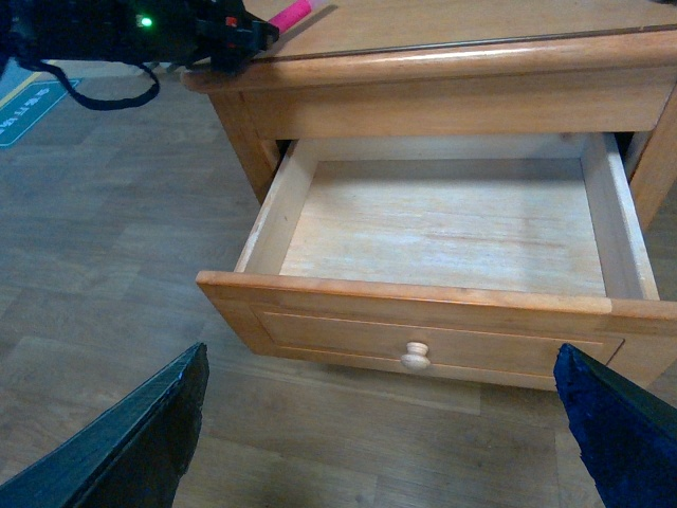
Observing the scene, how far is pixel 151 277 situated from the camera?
0.94 m

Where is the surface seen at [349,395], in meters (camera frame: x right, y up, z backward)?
(0.017, -0.221, -0.684)

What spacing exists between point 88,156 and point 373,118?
4.086 ft

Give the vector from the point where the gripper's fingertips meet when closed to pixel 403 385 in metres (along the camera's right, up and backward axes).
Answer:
(0.096, -0.181, -0.576)

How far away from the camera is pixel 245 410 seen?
70.4 centimetres

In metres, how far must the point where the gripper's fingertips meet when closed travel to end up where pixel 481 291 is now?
0.22

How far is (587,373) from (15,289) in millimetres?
1234

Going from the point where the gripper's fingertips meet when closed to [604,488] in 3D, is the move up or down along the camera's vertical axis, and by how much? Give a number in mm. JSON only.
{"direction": "down", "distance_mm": 23}

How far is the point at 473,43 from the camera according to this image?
33.6cm

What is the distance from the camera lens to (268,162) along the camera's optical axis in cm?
49.1

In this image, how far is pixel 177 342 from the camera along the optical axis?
0.82 m

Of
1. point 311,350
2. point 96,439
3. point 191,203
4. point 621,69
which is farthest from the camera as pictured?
point 191,203

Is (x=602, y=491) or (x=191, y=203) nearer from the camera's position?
(x=602, y=491)

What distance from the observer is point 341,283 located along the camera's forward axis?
1.069 ft

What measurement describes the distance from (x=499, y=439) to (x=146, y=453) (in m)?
0.63

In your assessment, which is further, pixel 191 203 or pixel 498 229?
pixel 191 203

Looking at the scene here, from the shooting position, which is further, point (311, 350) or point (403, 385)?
point (403, 385)

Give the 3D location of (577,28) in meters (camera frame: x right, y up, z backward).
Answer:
(0.182, 0.177, -0.319)

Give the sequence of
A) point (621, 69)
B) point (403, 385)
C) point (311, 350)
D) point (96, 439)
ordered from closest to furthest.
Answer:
point (96, 439) → point (621, 69) → point (311, 350) → point (403, 385)

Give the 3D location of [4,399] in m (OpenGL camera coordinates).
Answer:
(-0.651, -0.273, -0.812)

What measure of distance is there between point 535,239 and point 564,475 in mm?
344

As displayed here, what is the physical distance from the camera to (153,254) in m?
0.98

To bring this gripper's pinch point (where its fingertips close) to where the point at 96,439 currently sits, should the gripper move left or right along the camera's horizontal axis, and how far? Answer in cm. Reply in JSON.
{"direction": "left", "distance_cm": 4.8}

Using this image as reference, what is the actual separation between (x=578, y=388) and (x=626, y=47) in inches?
12.85

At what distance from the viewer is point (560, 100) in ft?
1.17

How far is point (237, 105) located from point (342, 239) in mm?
184

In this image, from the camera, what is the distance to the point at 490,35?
33.7 centimetres
